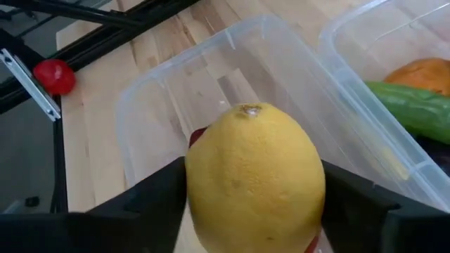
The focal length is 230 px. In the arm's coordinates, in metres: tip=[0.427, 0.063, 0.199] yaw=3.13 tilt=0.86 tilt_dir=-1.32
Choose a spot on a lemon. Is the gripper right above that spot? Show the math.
Lemon: at (253, 190)
Going straight down, the gripper lands at: (252, 166)
Error right in the picture ≈ 0.006 m
Error up in the picture ≈ -0.017 m
Picture right, in the arm's axes = (cos(yaw), sin(yaw)) = (cos(3.13), sin(3.13)) = (-1.000, 0.012)
Picture up, in the arm's axes = (-sin(yaw), cos(yaw)) = (-0.012, -1.000)
Move = error right × picture right + error up × picture up = 0.006 × (-1.000, 0.012) + (-0.017) × (-0.012, -1.000) = (-0.006, 0.017) m
Target = tip + move = (0.427, 0.063) + (-0.006, 0.017) = (0.421, 0.080) m
Distance to move = √((-0.006)² + 0.017²) = 0.018 m
Lined up (within 0.02 m)? 0.018 < 0.02, so yes
